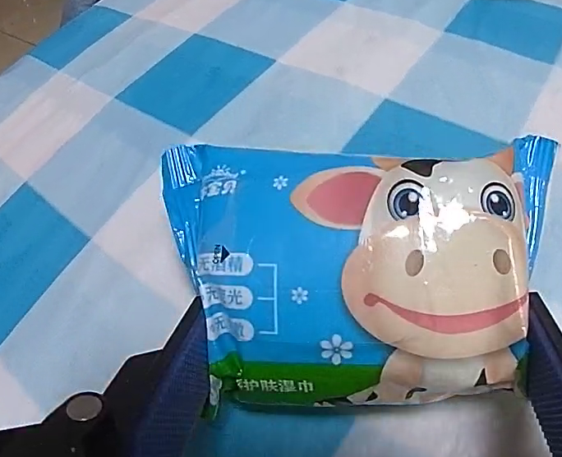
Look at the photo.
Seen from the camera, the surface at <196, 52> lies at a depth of 23.5 centimeters.
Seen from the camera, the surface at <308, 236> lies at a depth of 10.9 centimeters.
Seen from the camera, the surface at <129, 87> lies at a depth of 22.8 centimeters.
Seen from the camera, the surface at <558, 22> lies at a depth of 20.9 centimeters.
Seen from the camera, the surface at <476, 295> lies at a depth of 9.8 centimeters.
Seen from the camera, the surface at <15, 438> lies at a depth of 7.8 centimeters.
